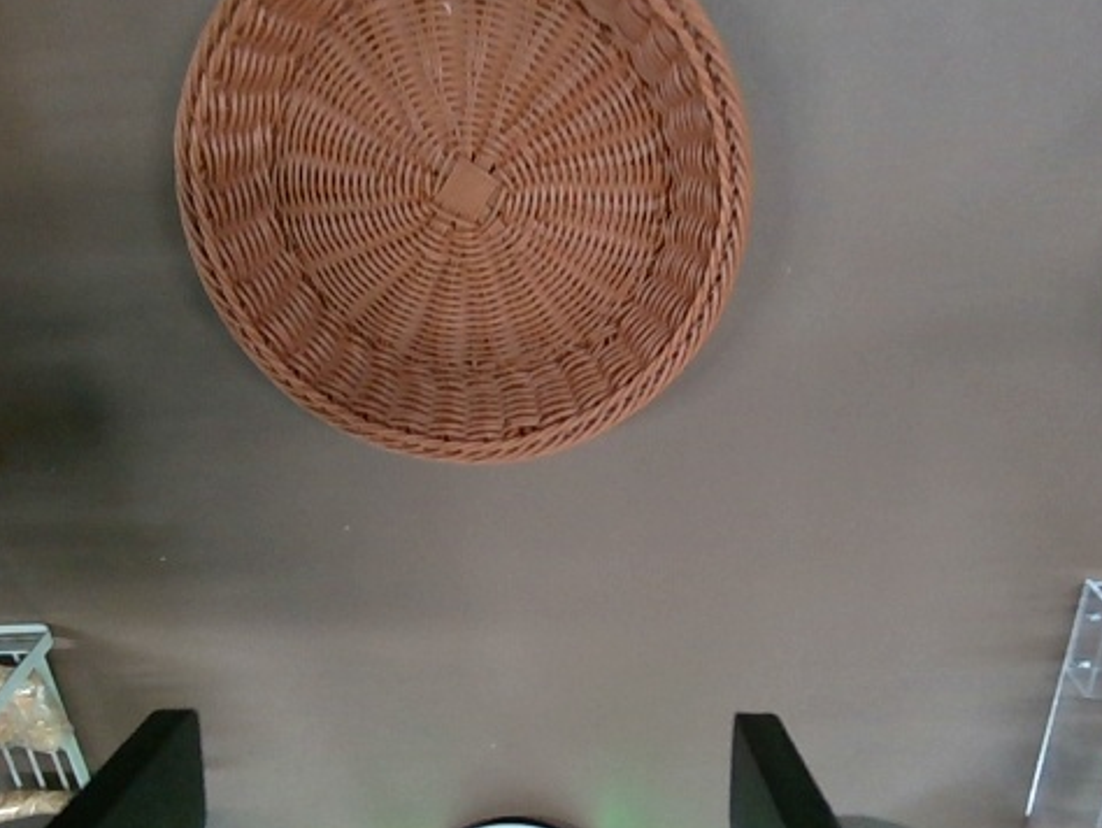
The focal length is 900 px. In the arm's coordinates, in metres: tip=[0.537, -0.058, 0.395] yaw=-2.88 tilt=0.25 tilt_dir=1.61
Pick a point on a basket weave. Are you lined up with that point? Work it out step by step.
Basket weave: at (466, 168)
Where the gripper would land: (552, 261)
Error right in the image ~ -0.046 m
Error up in the image ~ 0.052 m
Image right, in the arm's axes = (cos(yaw), sin(yaw)) = (cos(-2.88), sin(-2.88)) = (-0.966, -0.259)
Image up, in the arm's axes = (-sin(yaw), cos(yaw)) = (0.259, -0.966)
Move = error right * image right + error up * image up = -0.046 * (-0.966, -0.259) + 0.052 * (0.259, -0.966) = (0.058, -0.038) m
New position = tip + move = (0.537, -0.058) + (0.058, -0.038) = (0.595, -0.096) m
Length of the move = sqrt(0.058**2 + (-0.038)**2) = 0.069 m
Lined up (within 0.02 m)? 0.069 >= 0.02, so no
